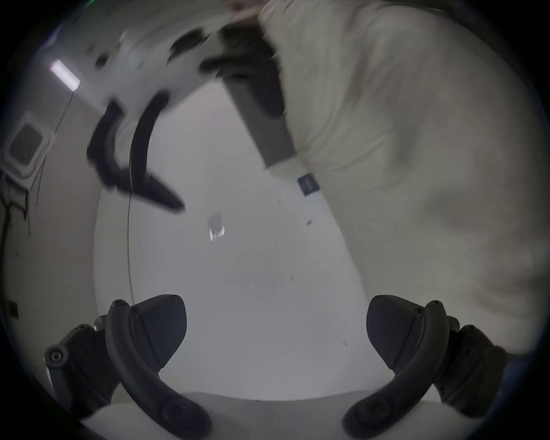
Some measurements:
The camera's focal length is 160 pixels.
Looking at this photo, is pixel x=218, y=244 farther from the camera than pixel x=253, y=309? Return a boolean.
=> true
quick q: pixel x=339, y=232 under 0.9 metres from the cam? Return a boolean.
=> false
Could you check which is nearer to the camera, pixel x=286, y=86 or pixel x=251, y=276?
=> Looks like pixel x=286, y=86.
Who is nearer to the camera, pixel x=200, y=171 or pixel x=196, y=337?
=> Going with pixel x=196, y=337.
